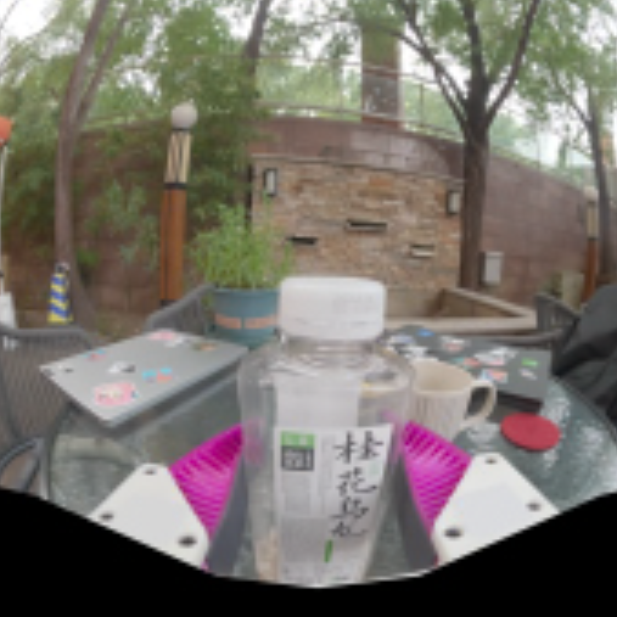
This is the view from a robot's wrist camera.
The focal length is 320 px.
Work out which of the brick wall seen at (385, 202) and the point at (246, 93) is closer to the camera.
=> The point at (246, 93).
Give me the range from the camera to the point at (85, 271). Answer in m.
=> 2.8 m.
How much is the distance from the point at (60, 293) to the brick wall seen at (385, 202)? Answer in m.
=> 3.5 m.
